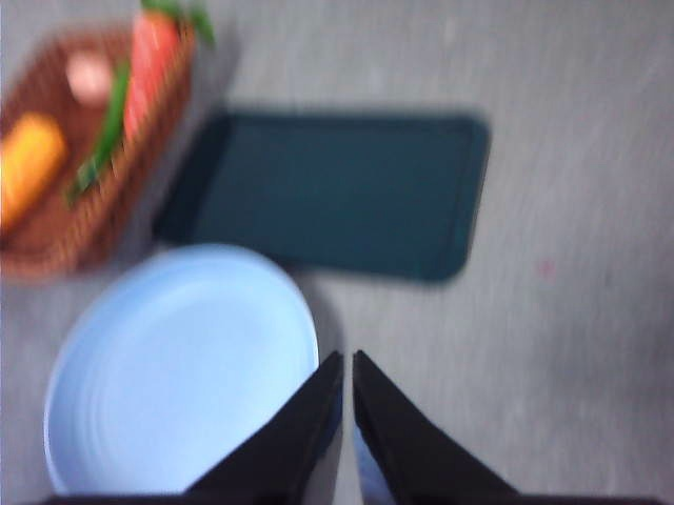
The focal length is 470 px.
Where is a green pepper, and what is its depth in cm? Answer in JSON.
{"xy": [90, 170], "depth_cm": 44.6}
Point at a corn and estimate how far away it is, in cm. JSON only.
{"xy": [34, 147], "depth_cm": 46.3}
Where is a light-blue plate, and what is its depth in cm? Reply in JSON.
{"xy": [195, 347], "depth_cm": 35.4}
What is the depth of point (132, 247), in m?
0.418
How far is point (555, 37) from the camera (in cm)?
41.2
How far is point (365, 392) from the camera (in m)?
0.095
